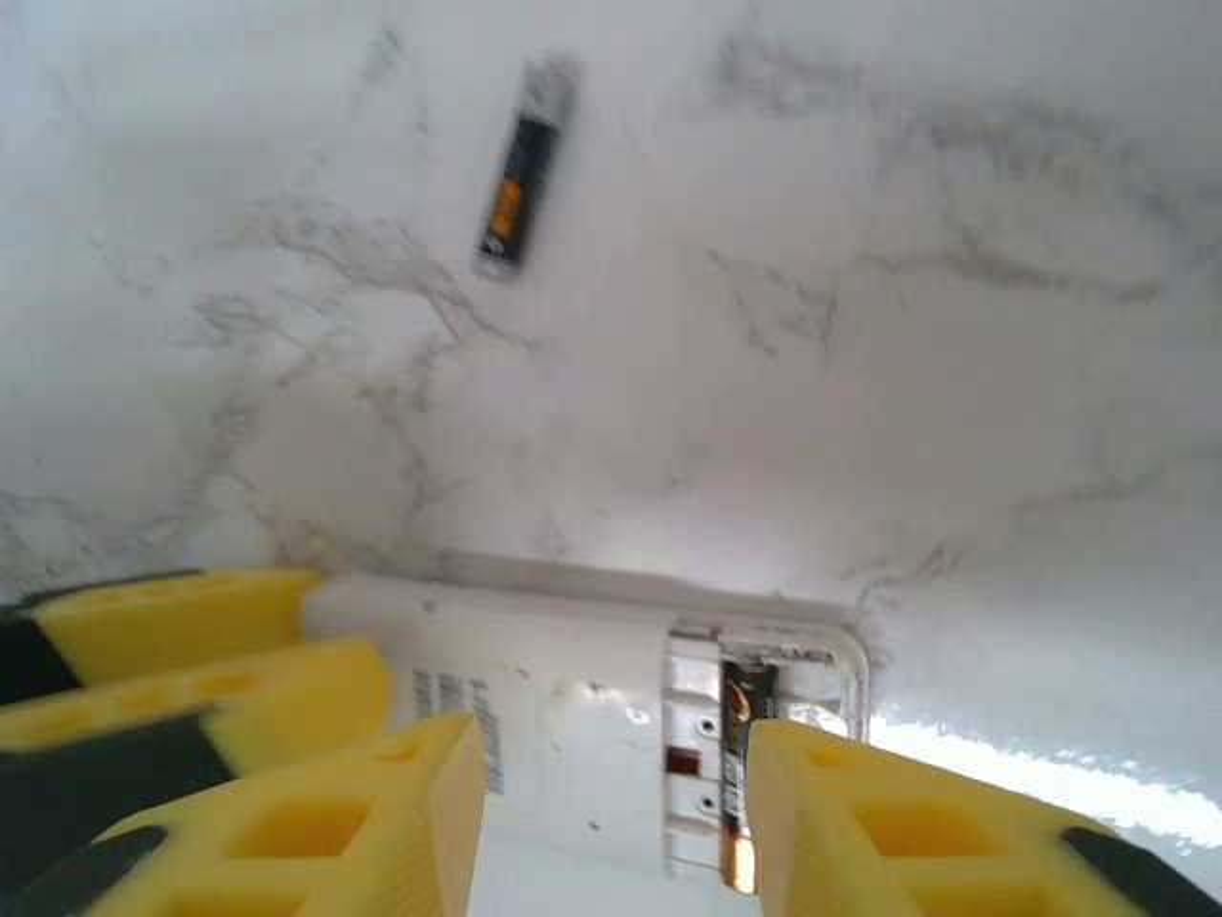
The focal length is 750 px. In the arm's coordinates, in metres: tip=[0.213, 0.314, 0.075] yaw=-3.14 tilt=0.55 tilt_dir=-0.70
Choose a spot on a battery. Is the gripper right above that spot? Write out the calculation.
Battery: at (749, 679)
Going straight down, the gripper lands at: (737, 633)
Error right in the picture: about 0.004 m
Error up in the picture: about -0.007 m
Picture right, in the arm's axes = (cos(yaw), sin(yaw)) = (cos(-3.14), sin(-3.14)) = (-1.000, -0.002)
Picture up, in the arm's axes = (-sin(yaw), cos(yaw)) = (0.002, -1.000)
Move = error right * picture right + error up * picture up = 0.004 * (-1.000, -0.002) + (-0.007) * (0.002, -1.000) = (-0.004, 0.007) m
Goal = tip + move = (0.213, 0.314) + (-0.004, 0.007) = (0.209, 0.321) m
Distance to move = sqrt((-0.004)^2 + 0.007^2) = 0.008 m
Lined up (within 0.02 m)? 0.008 < 0.02, so yes
